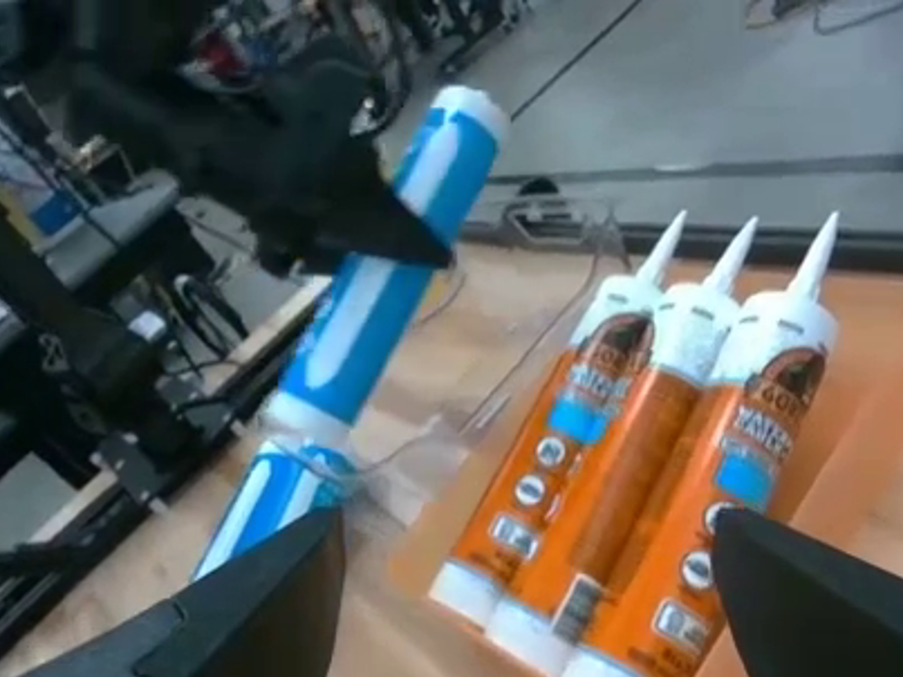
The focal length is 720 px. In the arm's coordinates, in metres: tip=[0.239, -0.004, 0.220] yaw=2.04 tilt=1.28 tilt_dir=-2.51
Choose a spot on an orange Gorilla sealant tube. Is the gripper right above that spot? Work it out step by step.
Orange Gorilla sealant tube: pixel (570, 415)
Spot straight below the gripper: below the image
Gap right in the image ≈ -0.035 m
Gap up in the image ≈ 0.222 m
Image right, in the arm's axes = (cos(yaw), sin(yaw)) = (cos(2.04), sin(2.04)) = (-0.452, 0.892)
Image up, in the arm's axes = (-sin(yaw), cos(yaw)) = (-0.892, -0.452)
Move = gap right × image right + gap up × image up = -0.035 × (-0.452, 0.892) + 0.222 × (-0.892, -0.452) = (-0.182, -0.132) m
Target = tip + move = (0.239, -0.004) + (-0.182, -0.132) = (0.057, -0.136) m
Distance to move = √((-0.182)² + (-0.132)²) = 0.225 m
Lined up (within 0.02 m)? 0.225 ≥ 0.02, so no
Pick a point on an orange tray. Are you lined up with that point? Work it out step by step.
Orange tray: pixel (868, 413)
Spot straight below the gripper: below the image
Gap right in the image ≈ 0.093 m
Gap up in the image ≈ 0.160 m
Image right, in the arm's axes = (cos(yaw), sin(yaw)) = (cos(2.04), sin(2.04)) = (-0.452, 0.892)
Image up, in the arm's axes = (-sin(yaw), cos(yaw)) = (-0.892, -0.452)
Move = gap right × image right + gap up × image up = 0.093 × (-0.452, 0.892) + 0.160 × (-0.892, -0.452) = (-0.185, 0.011) m
Target = tip + move = (0.239, -0.004) + (-0.185, 0.011) = (0.054, 0.007) m
Distance to move = √((-0.185)² + 0.011²) = 0.185 m
Lined up (within 0.02 m)? 0.185 ≥ 0.02, so no
